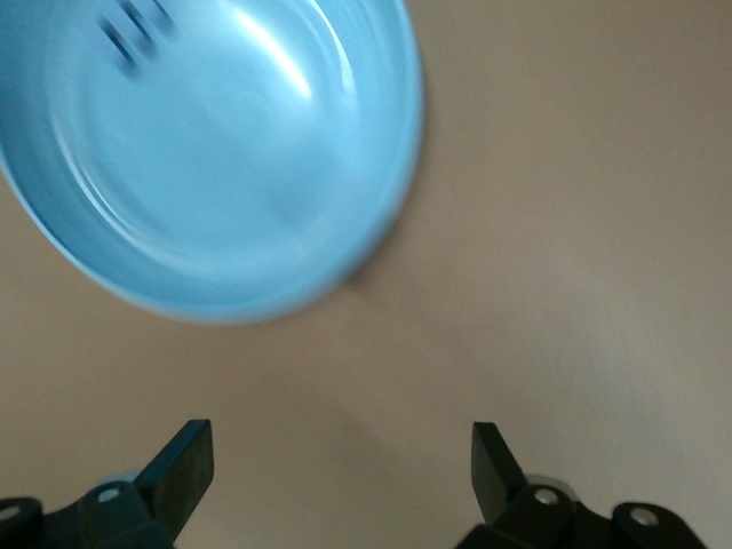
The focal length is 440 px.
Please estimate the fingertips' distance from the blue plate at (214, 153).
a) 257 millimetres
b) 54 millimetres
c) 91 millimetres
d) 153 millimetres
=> d)
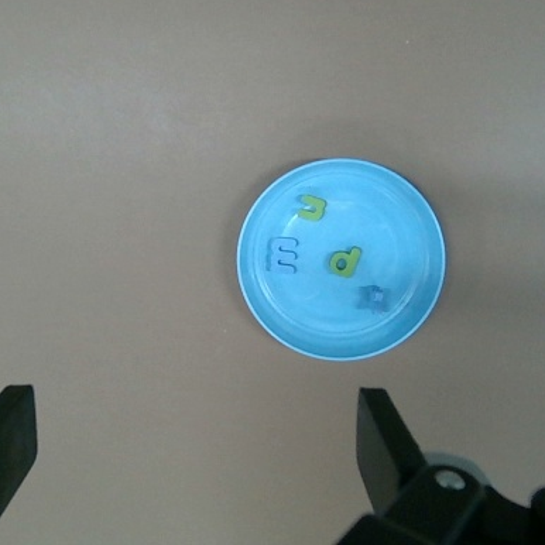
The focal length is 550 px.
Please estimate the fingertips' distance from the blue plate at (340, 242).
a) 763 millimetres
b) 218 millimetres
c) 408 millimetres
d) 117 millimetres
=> c)
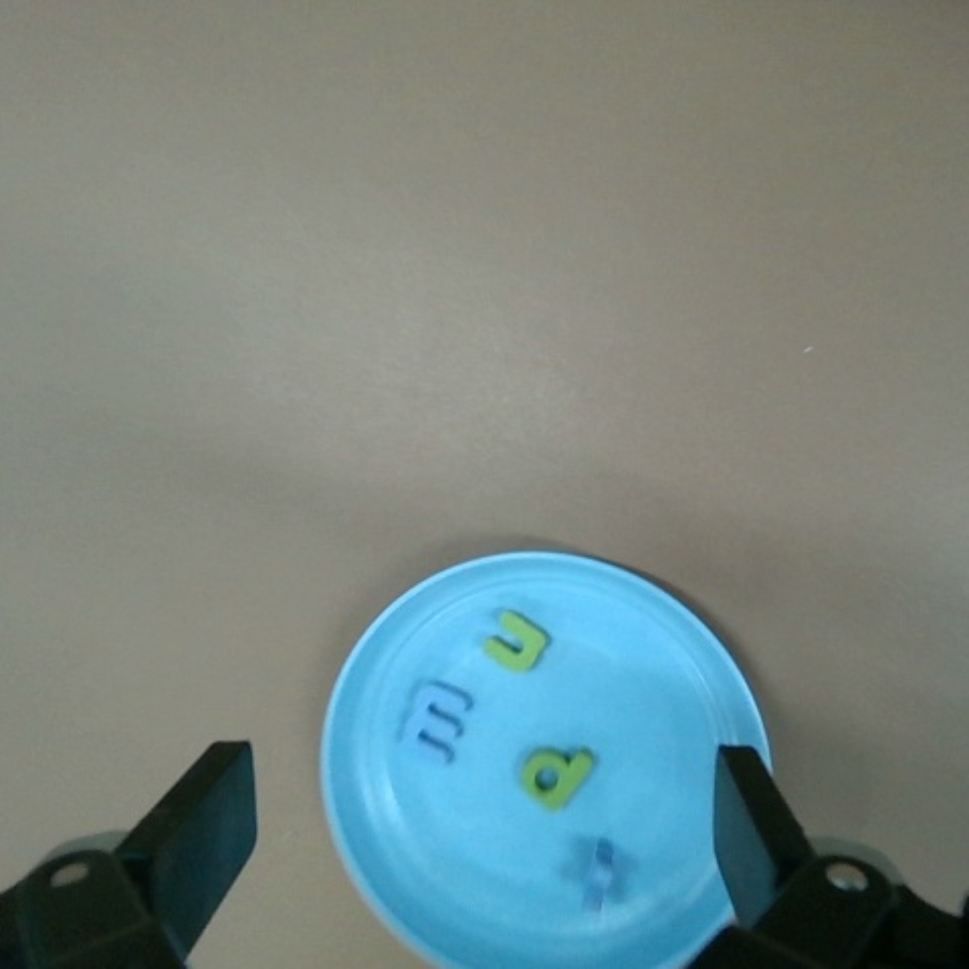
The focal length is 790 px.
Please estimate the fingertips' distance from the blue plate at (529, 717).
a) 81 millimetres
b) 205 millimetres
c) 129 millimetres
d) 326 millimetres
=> b)
